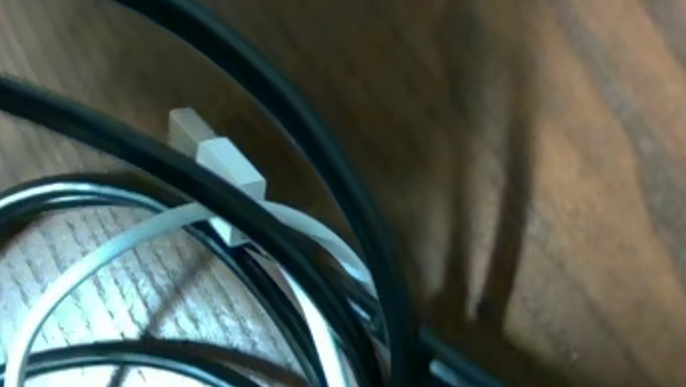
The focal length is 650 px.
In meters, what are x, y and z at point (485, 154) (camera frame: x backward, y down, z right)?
(-0.115, -0.007, 0.025)

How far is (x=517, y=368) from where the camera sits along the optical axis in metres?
0.108

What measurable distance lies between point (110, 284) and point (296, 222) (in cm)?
4.1

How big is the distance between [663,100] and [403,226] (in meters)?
0.048

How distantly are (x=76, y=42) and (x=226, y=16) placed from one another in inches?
1.32

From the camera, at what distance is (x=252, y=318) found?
11.9 cm

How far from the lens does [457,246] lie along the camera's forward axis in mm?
114

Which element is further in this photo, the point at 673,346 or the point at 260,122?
the point at 260,122

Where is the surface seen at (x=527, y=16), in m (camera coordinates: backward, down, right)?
(-0.118, -0.031, 0.033)

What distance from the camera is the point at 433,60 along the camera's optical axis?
0.120 metres

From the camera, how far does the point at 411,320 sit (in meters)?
0.102

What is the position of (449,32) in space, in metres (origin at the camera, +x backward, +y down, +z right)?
(-0.120, -0.029, 0.019)

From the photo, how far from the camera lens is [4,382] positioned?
0.412 ft

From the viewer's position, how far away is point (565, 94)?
0.374 ft

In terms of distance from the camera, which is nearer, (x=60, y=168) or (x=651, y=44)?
(x=651, y=44)

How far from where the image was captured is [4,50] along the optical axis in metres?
0.141

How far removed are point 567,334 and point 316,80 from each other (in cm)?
6.4

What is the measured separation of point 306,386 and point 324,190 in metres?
0.035

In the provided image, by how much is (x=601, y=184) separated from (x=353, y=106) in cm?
4.6

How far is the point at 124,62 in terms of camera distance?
134 millimetres
